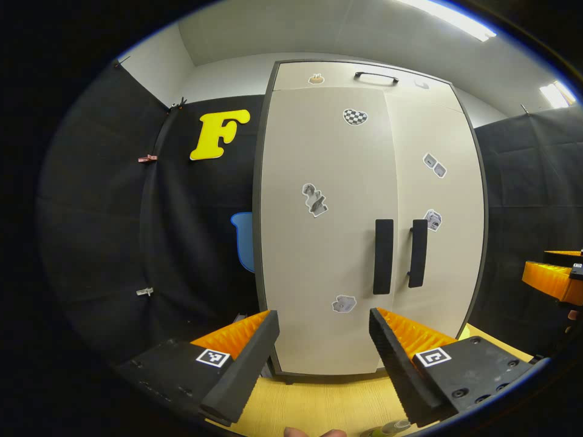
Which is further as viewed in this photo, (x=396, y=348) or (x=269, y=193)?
(x=269, y=193)

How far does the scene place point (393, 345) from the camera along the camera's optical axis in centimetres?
7.7

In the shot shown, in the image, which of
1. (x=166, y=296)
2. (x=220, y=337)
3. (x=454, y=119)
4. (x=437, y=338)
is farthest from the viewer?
(x=166, y=296)

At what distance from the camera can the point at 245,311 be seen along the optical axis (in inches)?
33.35

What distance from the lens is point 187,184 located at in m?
0.865

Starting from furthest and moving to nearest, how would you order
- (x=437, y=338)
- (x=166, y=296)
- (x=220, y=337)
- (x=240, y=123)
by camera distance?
(x=240, y=123)
(x=166, y=296)
(x=220, y=337)
(x=437, y=338)

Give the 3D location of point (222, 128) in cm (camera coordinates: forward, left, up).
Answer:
(93.0, 40.4, 56.0)

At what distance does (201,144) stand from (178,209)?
0.402m

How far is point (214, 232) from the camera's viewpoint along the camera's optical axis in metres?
0.861

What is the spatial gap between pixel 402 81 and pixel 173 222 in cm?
109.7

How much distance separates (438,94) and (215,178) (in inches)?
38.68

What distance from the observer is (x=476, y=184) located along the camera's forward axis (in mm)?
296

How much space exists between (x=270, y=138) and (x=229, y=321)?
0.945m

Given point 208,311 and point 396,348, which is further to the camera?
point 208,311

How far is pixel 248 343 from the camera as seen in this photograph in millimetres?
95

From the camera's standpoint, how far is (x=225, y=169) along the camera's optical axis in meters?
0.904

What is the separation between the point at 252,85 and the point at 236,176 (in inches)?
30.33

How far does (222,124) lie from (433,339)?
120.7cm

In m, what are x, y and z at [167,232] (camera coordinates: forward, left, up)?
(0.814, 0.616, -0.071)

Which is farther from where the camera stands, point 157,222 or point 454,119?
point 157,222

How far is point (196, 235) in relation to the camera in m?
0.845

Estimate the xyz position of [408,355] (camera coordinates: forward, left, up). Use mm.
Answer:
(63, -56, -82)

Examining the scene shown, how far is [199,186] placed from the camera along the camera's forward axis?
0.874m
